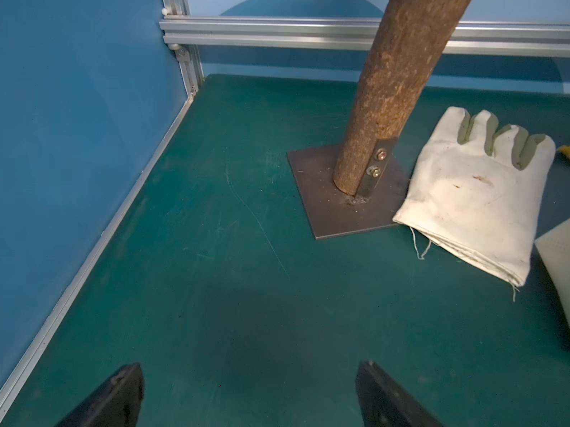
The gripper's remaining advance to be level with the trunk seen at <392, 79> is 6.1 in.
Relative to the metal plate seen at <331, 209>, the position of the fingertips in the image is lower.
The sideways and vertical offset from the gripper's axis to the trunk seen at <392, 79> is 4.3 in right and 4.0 in up.
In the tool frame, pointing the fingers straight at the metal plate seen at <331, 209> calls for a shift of 3.8 in right and 0.8 in down.
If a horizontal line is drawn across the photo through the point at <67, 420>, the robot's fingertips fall above it.
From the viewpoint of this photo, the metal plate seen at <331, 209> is 11.2 in away.
